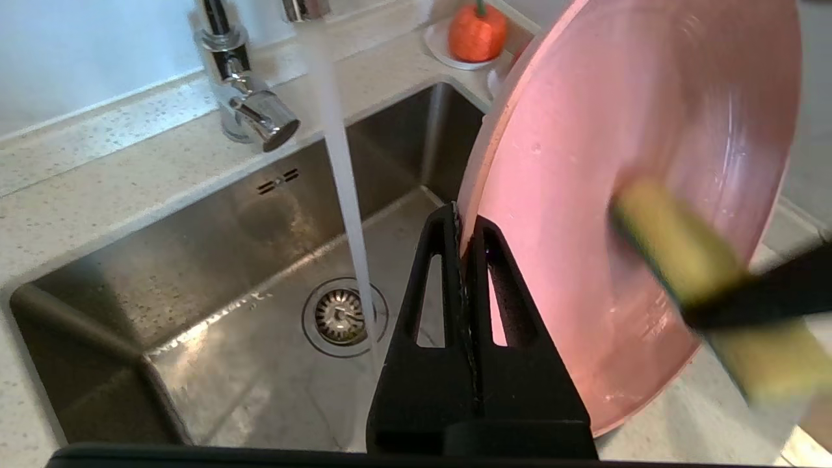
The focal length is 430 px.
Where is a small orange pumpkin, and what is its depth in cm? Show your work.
Pixel: (478, 25)
Endpoints: (448, 32), (506, 32)
Apparent span = 506 - 448 = 58 px
Actual span: about 7.4 cm
Distance = focal length * actual span / apparent span = 430 * 7.4 / 58 = 54.9 cm
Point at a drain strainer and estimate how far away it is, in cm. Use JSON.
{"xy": [333, 311], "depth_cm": 62.4}
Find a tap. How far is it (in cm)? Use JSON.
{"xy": [261, 122], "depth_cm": 38.3}
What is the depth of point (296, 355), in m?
0.58
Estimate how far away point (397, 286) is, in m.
0.66
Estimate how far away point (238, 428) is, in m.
0.53
